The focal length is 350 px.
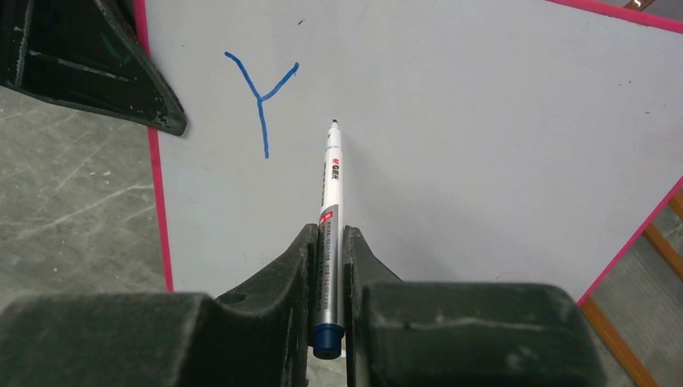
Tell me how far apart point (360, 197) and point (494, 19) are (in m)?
0.15

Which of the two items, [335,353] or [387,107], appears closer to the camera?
[335,353]

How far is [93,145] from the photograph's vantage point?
1.213 ft

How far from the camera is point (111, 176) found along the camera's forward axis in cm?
36.3

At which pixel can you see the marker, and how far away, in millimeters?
(331,177), 171 millimeters

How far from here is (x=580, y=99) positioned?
24.6cm

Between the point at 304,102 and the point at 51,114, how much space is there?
324mm

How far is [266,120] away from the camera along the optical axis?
9.18 inches

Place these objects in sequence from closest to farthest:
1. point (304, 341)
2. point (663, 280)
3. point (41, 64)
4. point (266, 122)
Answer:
1. point (304, 341)
2. point (41, 64)
3. point (266, 122)
4. point (663, 280)

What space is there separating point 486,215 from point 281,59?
20.9cm

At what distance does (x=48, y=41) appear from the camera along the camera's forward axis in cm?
17.1

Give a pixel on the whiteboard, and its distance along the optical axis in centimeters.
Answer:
(483, 121), 24.9 centimeters

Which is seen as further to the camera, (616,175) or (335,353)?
(616,175)

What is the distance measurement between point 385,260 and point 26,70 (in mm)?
276

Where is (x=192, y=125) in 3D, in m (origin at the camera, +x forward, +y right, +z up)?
(0.230, -0.102, 0.044)

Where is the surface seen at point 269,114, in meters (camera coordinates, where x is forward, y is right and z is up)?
(0.231, -0.052, 0.051)

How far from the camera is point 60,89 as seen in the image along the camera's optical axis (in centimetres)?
18.7

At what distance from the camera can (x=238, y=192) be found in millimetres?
262

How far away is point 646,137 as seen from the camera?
26.8 centimetres
